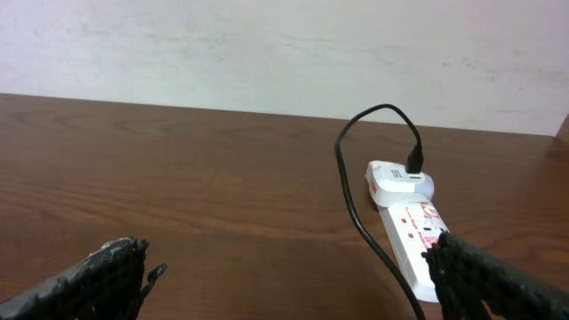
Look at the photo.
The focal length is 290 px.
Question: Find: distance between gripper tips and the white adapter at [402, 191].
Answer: 0.271 metres.

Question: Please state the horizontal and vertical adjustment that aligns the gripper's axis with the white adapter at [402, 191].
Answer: Right 0.136 metres and down 0.100 metres.

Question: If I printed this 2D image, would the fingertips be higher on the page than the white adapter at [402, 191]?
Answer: No.

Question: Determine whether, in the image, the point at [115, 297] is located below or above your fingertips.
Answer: Below.

